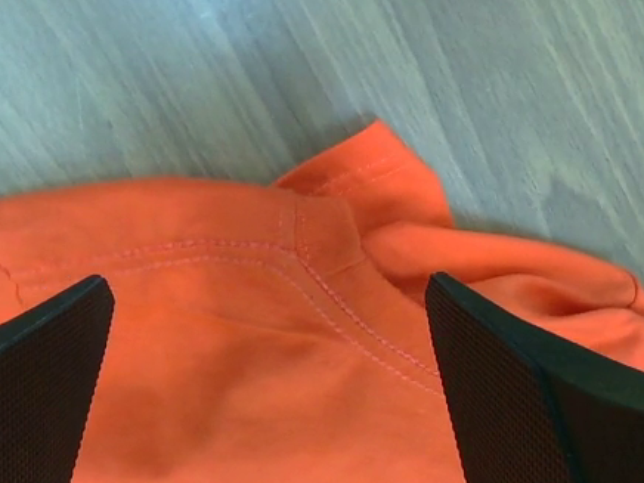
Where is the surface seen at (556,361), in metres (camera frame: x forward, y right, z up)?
(0.092, 0.035, -0.018)

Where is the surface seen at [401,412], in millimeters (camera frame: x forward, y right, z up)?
(232, 30, -66)

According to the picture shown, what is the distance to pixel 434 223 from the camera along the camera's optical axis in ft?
0.748

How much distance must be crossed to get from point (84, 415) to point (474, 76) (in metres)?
0.174

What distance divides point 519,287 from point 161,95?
0.151m

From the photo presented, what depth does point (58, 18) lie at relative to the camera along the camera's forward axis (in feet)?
0.628

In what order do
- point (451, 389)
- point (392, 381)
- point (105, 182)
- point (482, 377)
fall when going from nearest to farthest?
point (482, 377) → point (451, 389) → point (105, 182) → point (392, 381)

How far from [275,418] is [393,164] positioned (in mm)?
107

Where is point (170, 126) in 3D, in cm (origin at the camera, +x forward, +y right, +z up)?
(20.8, -5.5, 4.2)

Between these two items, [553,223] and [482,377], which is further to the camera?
[553,223]

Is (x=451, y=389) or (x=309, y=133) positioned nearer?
(x=451, y=389)

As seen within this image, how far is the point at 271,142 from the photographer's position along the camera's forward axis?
0.215 m

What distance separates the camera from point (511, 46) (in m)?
0.218

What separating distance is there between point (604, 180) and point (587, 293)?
46mm

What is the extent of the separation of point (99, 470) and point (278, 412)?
0.237ft

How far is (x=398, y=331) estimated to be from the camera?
0.682 feet

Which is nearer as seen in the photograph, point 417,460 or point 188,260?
point 188,260

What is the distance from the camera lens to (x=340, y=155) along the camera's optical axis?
21.3 centimetres

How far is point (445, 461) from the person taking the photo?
9.71 inches

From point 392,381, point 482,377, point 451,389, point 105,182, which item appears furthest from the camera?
point 392,381

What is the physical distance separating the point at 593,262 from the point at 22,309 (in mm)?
219

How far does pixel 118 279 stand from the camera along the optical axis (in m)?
0.202

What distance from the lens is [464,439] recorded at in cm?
12.5
